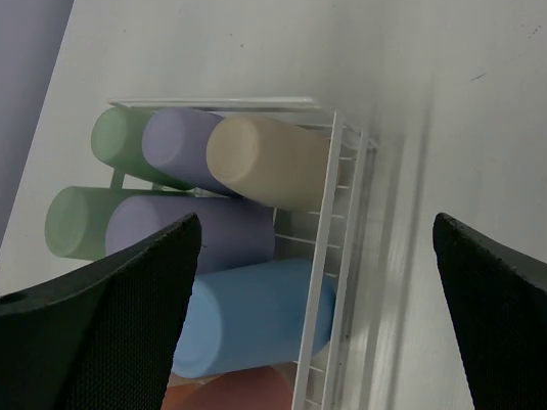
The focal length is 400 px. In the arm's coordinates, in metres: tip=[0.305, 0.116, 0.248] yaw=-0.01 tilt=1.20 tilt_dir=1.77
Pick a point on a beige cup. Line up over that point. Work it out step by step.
Beige cup: pixel (271, 160)
Where the gripper would land: (445, 254)
Offset right in the image ≈ -0.087 m
Offset up in the image ≈ 0.061 m
Image right, in the arm's axes = (cos(yaw), sin(yaw)) = (cos(-0.01), sin(-0.01)) = (1.000, -0.010)
Image up, in the arm's axes = (-sin(yaw), cos(yaw)) = (0.010, 1.000)
Move = offset right · image right + offset up · image up = -0.087 · (1.000, -0.010) + 0.061 · (0.010, 1.000) = (-0.086, 0.062) m
Target = tip + move = (0.305, 0.116) + (-0.086, 0.062) = (0.219, 0.178) m
Length of the move = √((-0.086)² + 0.062²) = 0.106 m
Lined up before moving (within 0.02 m)? 0.106 ≥ 0.02, so no
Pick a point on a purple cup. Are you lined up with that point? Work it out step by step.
Purple cup: pixel (236, 225)
Where the gripper would land: (445, 254)
Offset right in the image ≈ -0.157 m
Offset up in the image ≈ 0.025 m
Image right, in the arm's axes = (cos(yaw), sin(yaw)) = (cos(-0.01), sin(-0.01)) = (1.000, -0.010)
Image up, in the arm's axes = (-sin(yaw), cos(yaw)) = (0.010, 1.000)
Move = offset right · image right + offset up · image up = -0.157 · (1.000, -0.010) + 0.025 · (0.010, 1.000) = (-0.157, 0.027) m
Target = tip + move = (0.305, 0.116) + (-0.157, 0.027) = (0.148, 0.143) m
Length of the move = √((-0.157)² + 0.027²) = 0.159 m
Lined up (within 0.02 m)? 0.159 ≥ 0.02, so no
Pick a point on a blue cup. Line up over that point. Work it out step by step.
Blue cup: pixel (243, 323)
Where the gripper would land: (445, 254)
Offset right in the image ≈ -0.101 m
Offset up in the image ≈ -0.048 m
Image right, in the arm's axes = (cos(yaw), sin(yaw)) = (cos(-0.01), sin(-0.01)) = (1.000, -0.010)
Image up, in the arm's axes = (-sin(yaw), cos(yaw)) = (0.010, 1.000)
Move = offset right · image right + offset up · image up = -0.101 · (1.000, -0.010) + (-0.048) · (0.010, 1.000) = (-0.101, -0.047) m
Target = tip + move = (0.305, 0.116) + (-0.101, -0.047) = (0.204, 0.069) m
Length of the move = √((-0.101)² + (-0.047)²) = 0.111 m
Lined up before moving (within 0.02 m)? 0.111 ≥ 0.02, so no
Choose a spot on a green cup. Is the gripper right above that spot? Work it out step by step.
Green cup: pixel (116, 138)
Where the gripper would land: (445, 254)
Offset right in the image ≈ -0.252 m
Offset up in the image ≈ 0.103 m
Image right, in the arm's axes = (cos(yaw), sin(yaw)) = (cos(-0.01), sin(-0.01)) = (1.000, -0.010)
Image up, in the arm's axes = (-sin(yaw), cos(yaw)) = (0.010, 1.000)
Move = offset right · image right + offset up · image up = -0.252 · (1.000, -0.010) + 0.103 · (0.010, 1.000) = (-0.251, 0.106) m
Target = tip + move = (0.305, 0.116) + (-0.251, 0.106) = (0.054, 0.222) m
Length of the move = √((-0.251)² + 0.106²) = 0.272 m
Lined up (within 0.02 m)? 0.272 ≥ 0.02, so no
